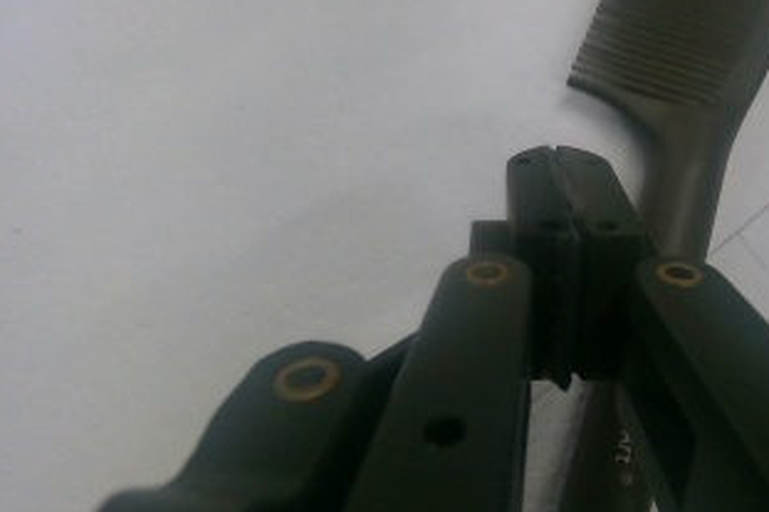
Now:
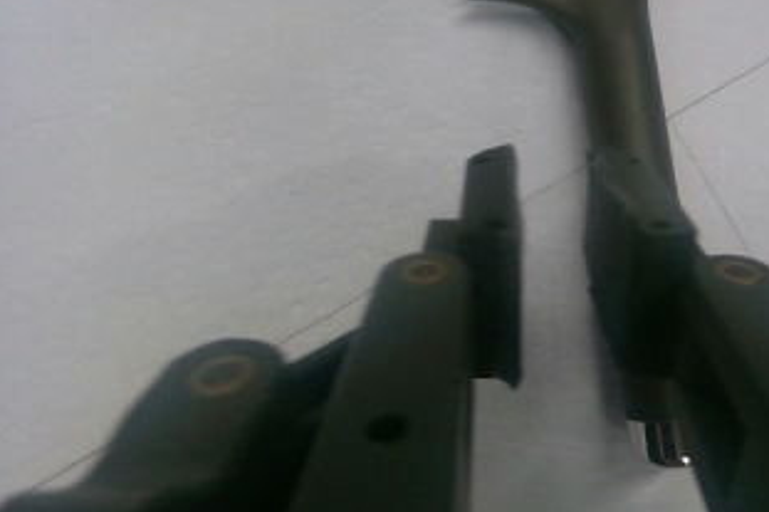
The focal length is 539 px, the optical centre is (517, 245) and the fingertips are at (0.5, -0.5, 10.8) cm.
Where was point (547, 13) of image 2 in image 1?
[637, 124]
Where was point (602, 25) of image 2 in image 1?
[678, 151]
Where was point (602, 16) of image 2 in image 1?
[678, 141]
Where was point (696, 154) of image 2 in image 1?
[768, 265]
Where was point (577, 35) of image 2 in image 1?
[654, 154]
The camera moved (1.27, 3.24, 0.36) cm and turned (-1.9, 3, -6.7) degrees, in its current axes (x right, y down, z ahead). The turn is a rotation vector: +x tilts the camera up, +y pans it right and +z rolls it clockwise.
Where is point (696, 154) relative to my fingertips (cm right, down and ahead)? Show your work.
Match in image 1: (768, 265)
Lens distortion: small
Without the rotation = (768, 265) rotated by (1.9, -3, 6.7) degrees = (731, 274)
Disparity in y = 274 - 154 = 120 px
Pixels from centre = 274 - 245 = 29 px
Depth = (focal length * move down - pixels from centre * move ahead) / disparity = (539 * 3.24 - 29 * 0.36) / 120 = (1746.36 - 10.44) / 120 = 1735.92 / 120 = 14.5 cm
Right of the camera = (x - centre x) * depth / focal length = (696 - 517) * 14.5 / 539 = 4.8 cm
Down from the camera = (y - centre y) * depth / focal length = (154 - 245) * 14.5 / 539 = -2.4 cm
Offset = (right, down, depth) - fingertips = (4.8, -2.4, 14.5) - (0.5, -0.5, 10.8) = (4.3, -1.9, 3.7) cm
Between the fingers? no
